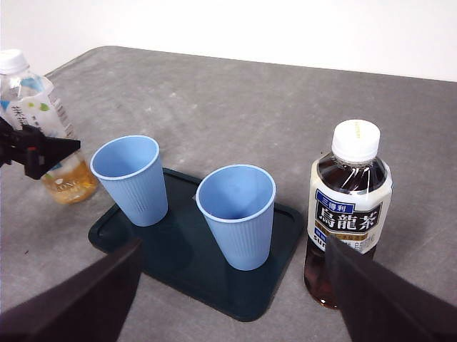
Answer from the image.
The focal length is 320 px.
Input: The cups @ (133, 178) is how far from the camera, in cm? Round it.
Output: 37
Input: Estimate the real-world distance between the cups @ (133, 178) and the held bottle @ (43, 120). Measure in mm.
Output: 129
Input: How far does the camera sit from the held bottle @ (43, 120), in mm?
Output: 383
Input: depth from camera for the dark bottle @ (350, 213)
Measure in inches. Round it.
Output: 9
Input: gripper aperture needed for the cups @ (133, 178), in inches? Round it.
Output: 3
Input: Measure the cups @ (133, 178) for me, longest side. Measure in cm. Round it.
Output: 12
